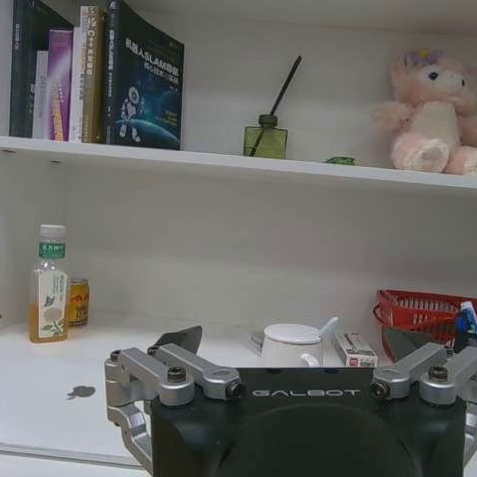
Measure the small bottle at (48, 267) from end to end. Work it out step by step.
True size ~ 20.0 cm
Edges: (47, 342), (50, 225)
Size in pixels = sqrt((50 - 47)**2 + (342 - 225)**2) = 117 px
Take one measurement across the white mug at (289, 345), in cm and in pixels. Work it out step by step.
True size ~ 8.0 cm
Edges: (262, 345), (322, 345)
Size in pixels = 322 - 262 = 60 px
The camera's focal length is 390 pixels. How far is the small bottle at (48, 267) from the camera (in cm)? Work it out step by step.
Distance from the camera = focal length * true size / size in pixels = 390 * 20.0 / 117 = 66.7 cm
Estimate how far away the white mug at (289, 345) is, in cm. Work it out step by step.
Distance from the camera = focal length * true size / size in pixels = 390 * 8.0 / 60 = 52.0 cm
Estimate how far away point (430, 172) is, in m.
0.639
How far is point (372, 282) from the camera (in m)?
0.852
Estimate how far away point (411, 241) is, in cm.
84.1
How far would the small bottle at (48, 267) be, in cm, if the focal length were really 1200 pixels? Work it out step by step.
Distance from the camera = focal length * true size / size in pixels = 1200 * 20.0 / 117 = 205.1 cm
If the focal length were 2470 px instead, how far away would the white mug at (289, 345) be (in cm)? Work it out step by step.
Distance from the camera = focal length * true size / size in pixels = 2470 * 8.0 / 60 = 329.3 cm
